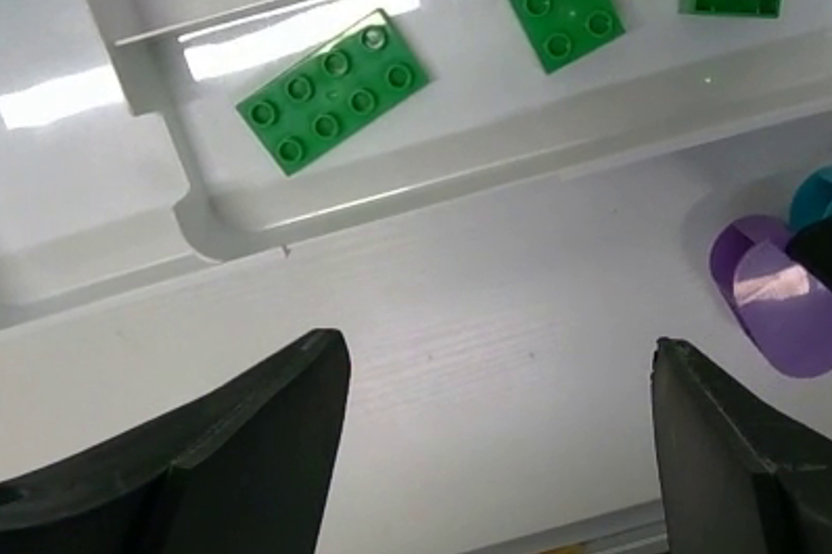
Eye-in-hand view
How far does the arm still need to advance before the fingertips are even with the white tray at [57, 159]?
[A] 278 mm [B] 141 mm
B
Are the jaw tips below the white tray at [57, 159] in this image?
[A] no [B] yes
B
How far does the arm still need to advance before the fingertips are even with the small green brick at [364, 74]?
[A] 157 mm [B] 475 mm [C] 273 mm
A
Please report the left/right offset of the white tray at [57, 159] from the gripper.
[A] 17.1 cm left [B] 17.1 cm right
A
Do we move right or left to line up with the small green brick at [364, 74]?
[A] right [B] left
B
